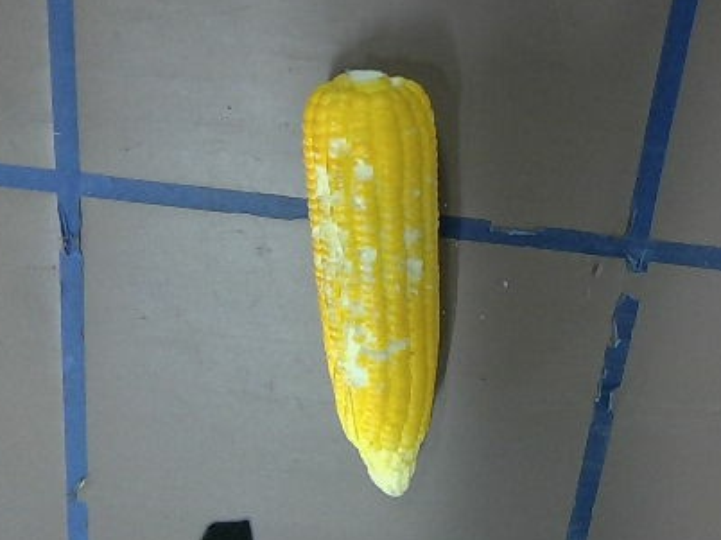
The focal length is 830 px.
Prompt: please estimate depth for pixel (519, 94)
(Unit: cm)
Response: 32.1 cm.

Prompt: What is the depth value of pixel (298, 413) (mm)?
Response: 387 mm.

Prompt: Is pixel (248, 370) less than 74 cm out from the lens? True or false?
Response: True.

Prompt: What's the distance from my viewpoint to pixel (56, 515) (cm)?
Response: 42.1 cm.

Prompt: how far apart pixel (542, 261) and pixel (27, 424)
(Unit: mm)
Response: 247 mm.

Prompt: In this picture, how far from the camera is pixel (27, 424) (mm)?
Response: 402 mm.

